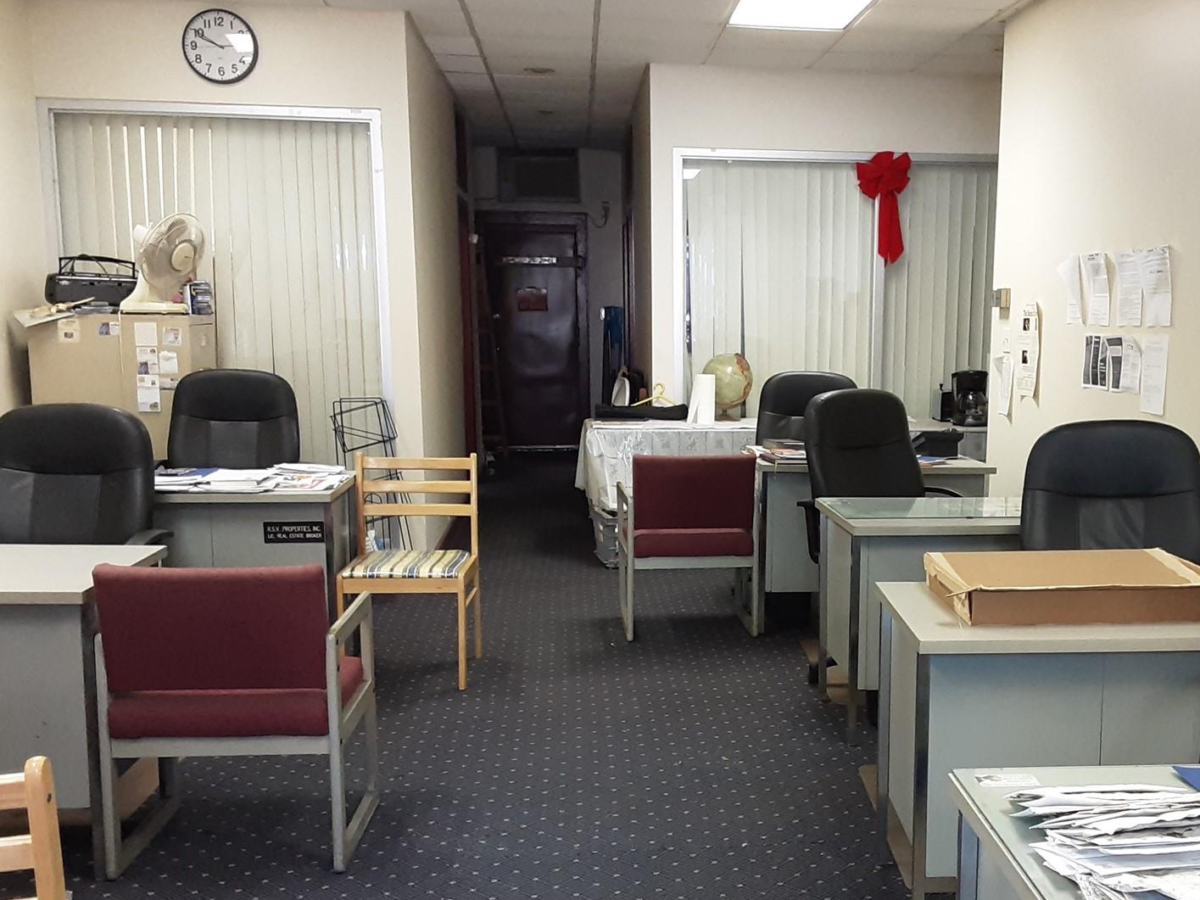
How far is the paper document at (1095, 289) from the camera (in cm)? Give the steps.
Endpoints: (1093, 253), (1099, 326)
Physical size ≈ 29.2 cm
Size in pixels = sqrt((1099 - 1093)^2 + (326 - 253)^2) = 73 px
Focal length ≈ 1400 px
Distance from the camera = focal length * physical size / size in pixels = 1400 * 29.2 / 73 = 560.0 cm
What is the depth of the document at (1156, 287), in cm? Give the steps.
Endpoints: (1156, 246), (1156, 327)
Physical size ≈ 28.1 cm
Size in pixels = 327 - 246 = 81 px
Distance from the camera = focal length * physical size / size in pixels = 1400 * 28.1 / 81 = 485.7 cm
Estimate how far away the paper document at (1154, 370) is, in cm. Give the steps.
Endpoints: (1156, 334), (1151, 415)
Physical size ≈ 28.7 cm
Size in pixels = sqrt((1156 - 1151)^2 + (415 - 334)^2) = 81 px
Distance from the camera = focal length * physical size / size in pixels = 1400 * 28.7 / 81 = 496.0 cm
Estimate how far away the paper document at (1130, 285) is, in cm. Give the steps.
Endpoints: (1128, 252), (1128, 327)
Physical size ≈ 28.2 cm
Size in pixels = 327 - 252 = 75 px
Distance from the camera = focal length * physical size / size in pixels = 1400 * 28.2 / 75 = 526.4 cm
